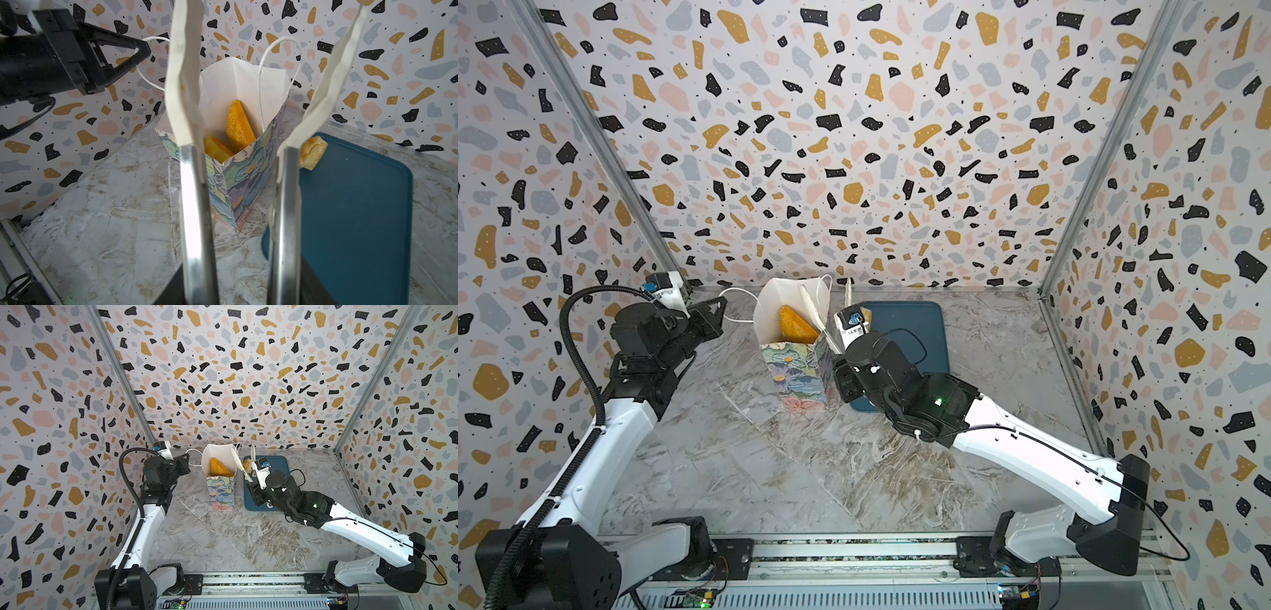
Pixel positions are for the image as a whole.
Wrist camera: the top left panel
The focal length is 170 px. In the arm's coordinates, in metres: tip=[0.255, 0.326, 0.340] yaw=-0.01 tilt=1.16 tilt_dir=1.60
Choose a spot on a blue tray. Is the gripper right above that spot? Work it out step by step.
Blue tray: pixel (362, 210)
Spot straight below the gripper: (255, 287)
Error right in the picture ~ 0.260 m
Error up in the picture ~ 0.135 m
Picture right, in the arm's axes = (cos(yaw), sin(yaw)) = (cos(-0.01), sin(-0.01)) = (1.000, -0.010)
Picture up, in the arm's axes = (-sin(yaw), cos(yaw)) = (0.010, 1.000)
Move = error right * picture right + error up * picture up = 0.260 * (1.000, -0.010) + 0.135 * (0.010, 1.000) = (0.261, 0.132) m
Target = tip + move = (0.255, 0.326) + (0.261, 0.132) = (0.516, 0.458) m
Length of the move = sqrt(0.261**2 + 0.132**2) = 0.292 m
Lined up (within 0.02 m)? 0.292 >= 0.02, so no
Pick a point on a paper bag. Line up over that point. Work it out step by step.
Paper bag: pixel (249, 180)
Spot straight below the gripper: (255, 287)
Error right in the picture ~ 0.001 m
Error up in the picture ~ 0.117 m
Picture right, in the arm's axes = (cos(yaw), sin(yaw)) = (cos(-0.01), sin(-0.01)) = (1.000, -0.010)
Picture up, in the arm's axes = (-sin(yaw), cos(yaw)) = (0.010, 1.000)
Move = error right * picture right + error up * picture up = 0.001 * (1.000, -0.010) + 0.117 * (0.010, 1.000) = (0.002, 0.117) m
Target = tip + move = (0.255, 0.326) + (0.002, 0.117) = (0.257, 0.443) m
Length of the move = sqrt(0.002**2 + 0.117**2) = 0.117 m
Lined up already (within 0.02 m)? 0.117 >= 0.02, so no
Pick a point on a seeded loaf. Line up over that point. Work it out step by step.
Seeded loaf: pixel (239, 126)
Spot straight below the gripper: (255, 287)
Error right in the picture ~ -0.017 m
Error up in the picture ~ 0.246 m
Picture right, in the arm's axes = (cos(yaw), sin(yaw)) = (cos(-0.01), sin(-0.01)) = (1.000, -0.010)
Picture up, in the arm's axes = (-sin(yaw), cos(yaw)) = (0.010, 1.000)
Move = error right * picture right + error up * picture up = -0.017 * (1.000, -0.010) + 0.246 * (0.010, 1.000) = (-0.015, 0.246) m
Target = tip + move = (0.255, 0.326) + (-0.015, 0.246) = (0.240, 0.572) m
Length of the move = sqrt((-0.015)**2 + 0.246**2) = 0.246 m
Lined up already (within 0.02 m)? 0.246 >= 0.02, so no
